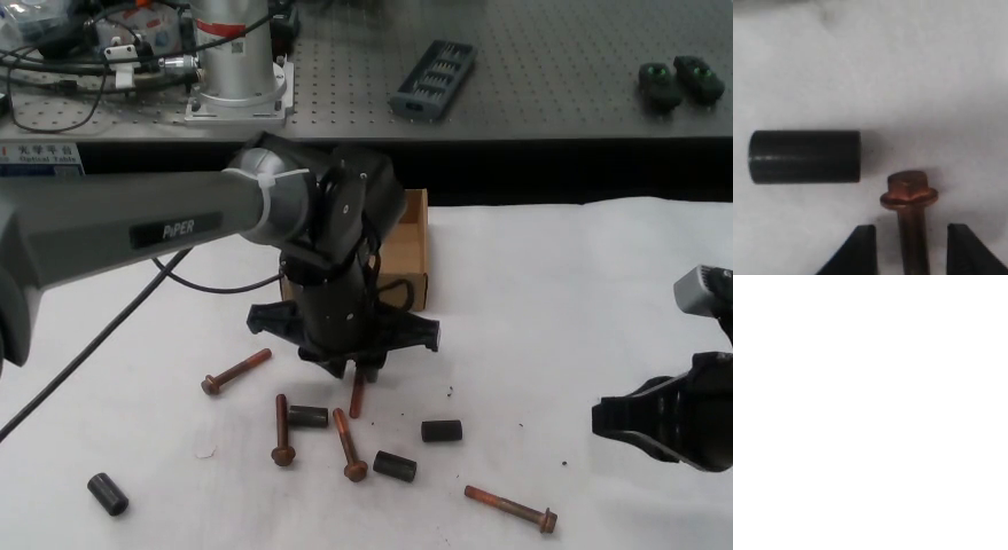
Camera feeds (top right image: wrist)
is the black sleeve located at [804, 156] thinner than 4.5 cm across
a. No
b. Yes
b
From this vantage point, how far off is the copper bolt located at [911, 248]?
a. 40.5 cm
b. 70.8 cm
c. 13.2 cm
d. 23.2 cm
c
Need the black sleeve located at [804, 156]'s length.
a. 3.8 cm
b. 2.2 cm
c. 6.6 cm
a
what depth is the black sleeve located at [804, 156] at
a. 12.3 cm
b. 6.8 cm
a
